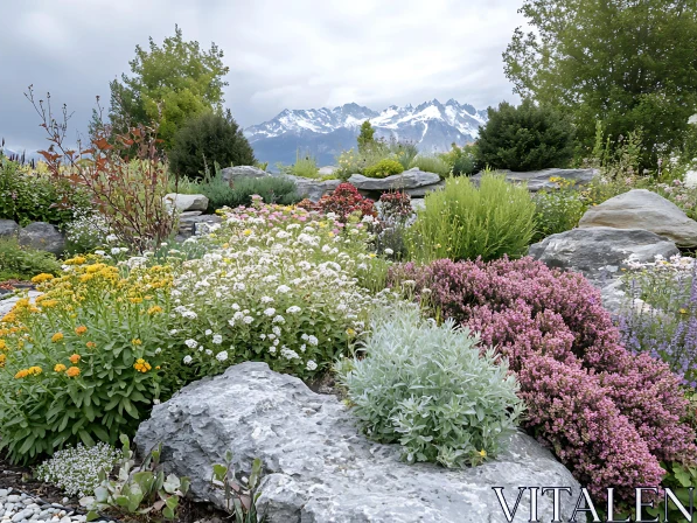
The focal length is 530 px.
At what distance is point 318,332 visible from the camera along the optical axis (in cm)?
351

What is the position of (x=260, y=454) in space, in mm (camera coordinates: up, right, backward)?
(-919, -417, -2494)

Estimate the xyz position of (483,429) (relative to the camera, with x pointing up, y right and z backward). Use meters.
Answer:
(-0.76, 0.61, -2.39)

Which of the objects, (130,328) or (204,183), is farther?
(204,183)

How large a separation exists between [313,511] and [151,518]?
1014mm

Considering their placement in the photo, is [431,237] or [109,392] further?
[431,237]

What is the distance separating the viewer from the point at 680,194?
9514 mm

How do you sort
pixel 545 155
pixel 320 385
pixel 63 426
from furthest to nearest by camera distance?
pixel 545 155, pixel 320 385, pixel 63 426

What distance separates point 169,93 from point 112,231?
16.5m

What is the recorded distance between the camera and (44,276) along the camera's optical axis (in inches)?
137

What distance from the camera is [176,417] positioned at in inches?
113

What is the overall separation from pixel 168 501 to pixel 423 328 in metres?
1.56

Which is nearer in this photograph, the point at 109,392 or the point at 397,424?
the point at 397,424

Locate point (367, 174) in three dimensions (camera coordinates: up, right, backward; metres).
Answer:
(2.16, 0.46, -13.10)

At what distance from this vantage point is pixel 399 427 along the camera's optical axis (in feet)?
8.09

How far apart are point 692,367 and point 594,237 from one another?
110 inches

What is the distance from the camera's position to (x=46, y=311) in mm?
3219

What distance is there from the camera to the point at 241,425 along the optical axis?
2.67 m

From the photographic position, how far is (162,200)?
8529mm

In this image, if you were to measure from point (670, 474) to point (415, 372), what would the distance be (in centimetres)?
150

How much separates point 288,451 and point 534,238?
692 centimetres

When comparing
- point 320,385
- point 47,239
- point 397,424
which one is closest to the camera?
point 397,424

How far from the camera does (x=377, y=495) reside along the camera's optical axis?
2.16m
